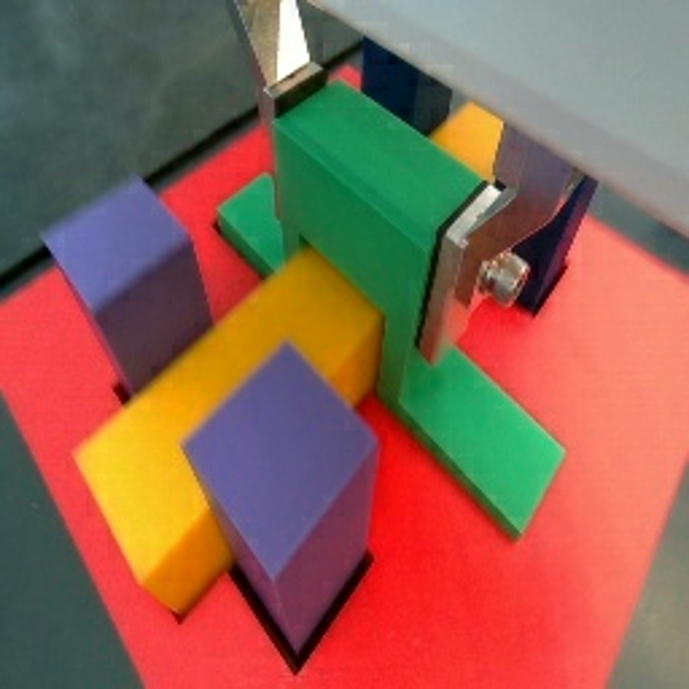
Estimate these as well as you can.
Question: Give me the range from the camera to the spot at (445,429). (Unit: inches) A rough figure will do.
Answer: 6 in.

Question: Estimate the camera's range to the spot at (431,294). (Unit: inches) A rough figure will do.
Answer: 5 in.

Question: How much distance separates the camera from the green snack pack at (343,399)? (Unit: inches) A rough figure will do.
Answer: I can't find the green snack pack in this picture.

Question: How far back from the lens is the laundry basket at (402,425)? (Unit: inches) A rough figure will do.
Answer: I don't see the laundry basket anywhere in the frame.

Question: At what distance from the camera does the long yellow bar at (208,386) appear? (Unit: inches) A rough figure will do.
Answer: 5 in.

